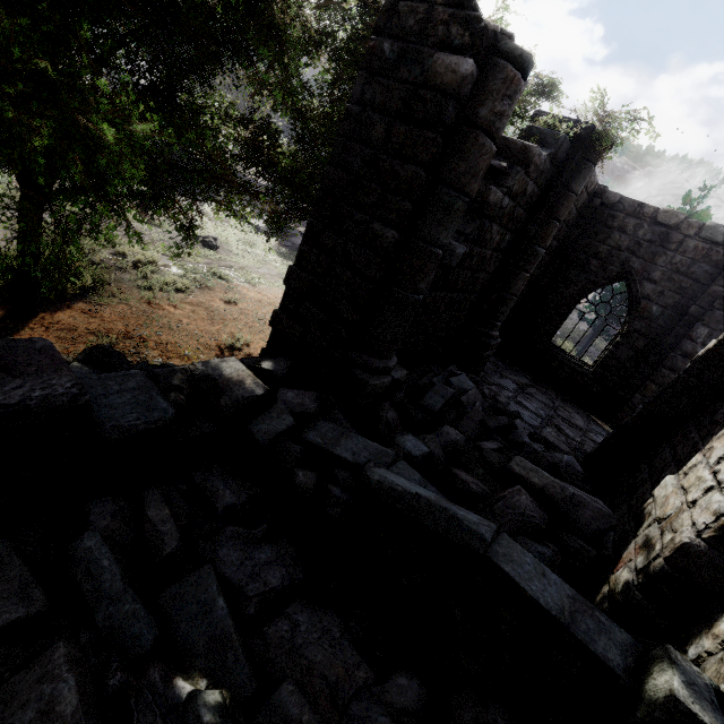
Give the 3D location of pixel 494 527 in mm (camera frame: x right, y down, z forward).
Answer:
(1074, 1339, 2926)

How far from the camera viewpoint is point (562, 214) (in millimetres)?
8062

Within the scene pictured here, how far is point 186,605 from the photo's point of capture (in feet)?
8.59

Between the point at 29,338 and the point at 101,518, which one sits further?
the point at 101,518

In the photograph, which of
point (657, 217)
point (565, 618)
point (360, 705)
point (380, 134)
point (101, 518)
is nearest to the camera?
point (565, 618)

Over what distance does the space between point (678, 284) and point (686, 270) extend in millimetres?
397

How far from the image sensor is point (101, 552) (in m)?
2.53

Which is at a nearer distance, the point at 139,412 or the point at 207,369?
the point at 139,412

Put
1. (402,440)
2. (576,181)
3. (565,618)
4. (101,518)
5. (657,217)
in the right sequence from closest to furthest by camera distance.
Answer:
1. (565,618)
2. (101,518)
3. (402,440)
4. (576,181)
5. (657,217)

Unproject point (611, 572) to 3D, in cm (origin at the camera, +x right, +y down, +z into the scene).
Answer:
(250, 212, 363)

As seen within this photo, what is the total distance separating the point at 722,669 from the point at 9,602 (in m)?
4.49

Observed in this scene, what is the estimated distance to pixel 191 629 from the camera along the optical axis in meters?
2.53

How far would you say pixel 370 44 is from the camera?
3.92m

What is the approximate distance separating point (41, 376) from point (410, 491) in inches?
115

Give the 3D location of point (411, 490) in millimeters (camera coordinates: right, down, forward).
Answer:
(408, 1065, 3002)

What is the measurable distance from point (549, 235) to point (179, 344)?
8.40m

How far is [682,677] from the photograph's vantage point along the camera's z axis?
7.06 ft

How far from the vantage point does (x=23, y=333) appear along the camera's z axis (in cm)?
578

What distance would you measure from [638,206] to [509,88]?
32.5 ft

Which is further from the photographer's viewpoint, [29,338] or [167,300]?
[167,300]

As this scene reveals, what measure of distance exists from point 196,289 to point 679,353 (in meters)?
13.5

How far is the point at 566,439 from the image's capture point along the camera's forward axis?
8.80 m

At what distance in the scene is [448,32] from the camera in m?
3.45
